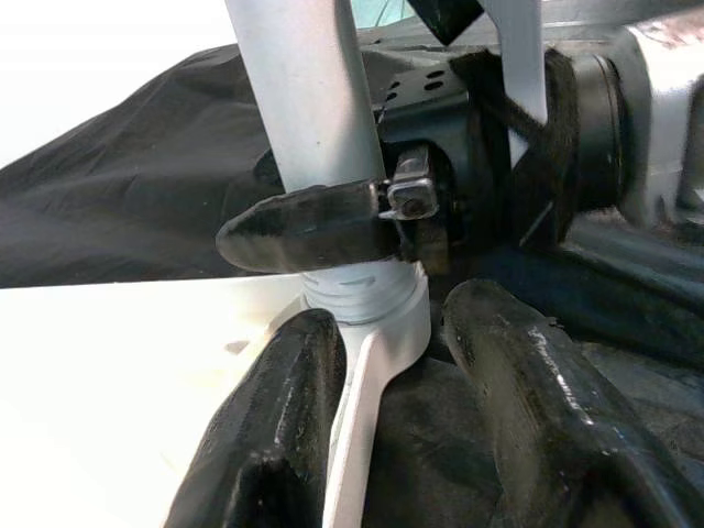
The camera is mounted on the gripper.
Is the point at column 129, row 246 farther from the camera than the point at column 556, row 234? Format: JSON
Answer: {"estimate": true}
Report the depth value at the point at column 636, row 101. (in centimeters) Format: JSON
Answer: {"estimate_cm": 11.7}
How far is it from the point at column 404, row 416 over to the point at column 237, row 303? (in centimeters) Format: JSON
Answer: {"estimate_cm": 8.7}
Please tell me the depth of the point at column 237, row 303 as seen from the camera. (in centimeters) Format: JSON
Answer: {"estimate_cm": 20.0}
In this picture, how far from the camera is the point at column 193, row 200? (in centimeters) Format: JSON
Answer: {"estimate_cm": 32.2}
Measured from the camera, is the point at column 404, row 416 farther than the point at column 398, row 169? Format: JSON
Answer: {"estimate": true}
